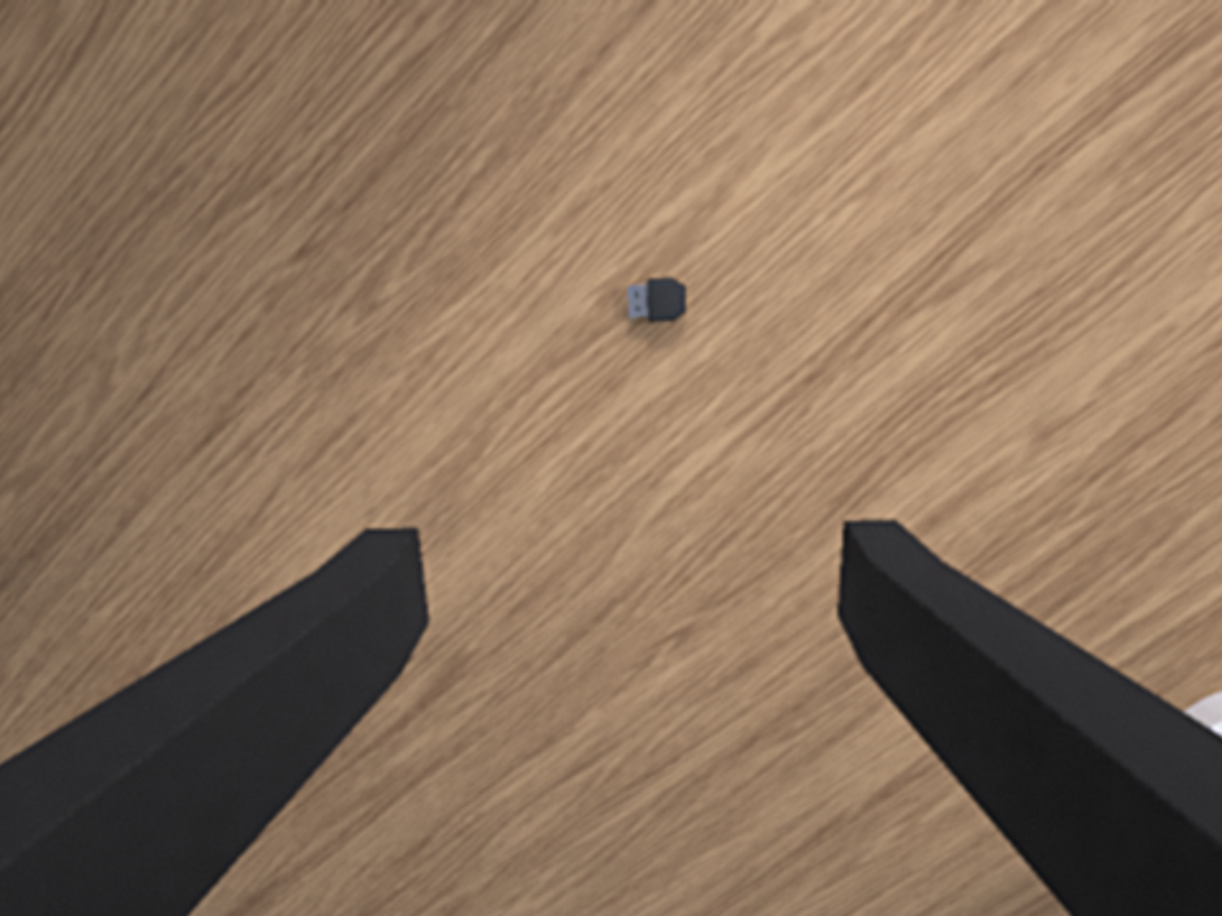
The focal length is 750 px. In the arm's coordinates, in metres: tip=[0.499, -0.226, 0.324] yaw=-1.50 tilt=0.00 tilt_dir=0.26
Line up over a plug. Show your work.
Plug: at (656, 299)
Spot straight below the gripper: (642, 354)
Offset right in the picture ~ 0.008 m
Offset up in the picture ~ 0.026 m
Picture right, in the arm's axes = (cos(yaw), sin(yaw)) = (cos(-1.50), sin(-1.50)) = (0.071, -0.997)
Picture up, in the arm's axes = (-sin(yaw), cos(yaw)) = (0.997, 0.071)
Move = offset right * picture right + offset up * picture up = 0.008 * (0.071, -0.997) + 0.026 * (0.997, 0.071) = (0.026, -0.006) m
New position = tip + move = (0.499, -0.226) + (0.026, -0.006) = (0.525, -0.232) m
Distance to move = sqrt(0.026**2 + (-0.006)**2) = 0.027 m
Lined up to begin with (within 0.02 m)? 0.027 >= 0.02, so no
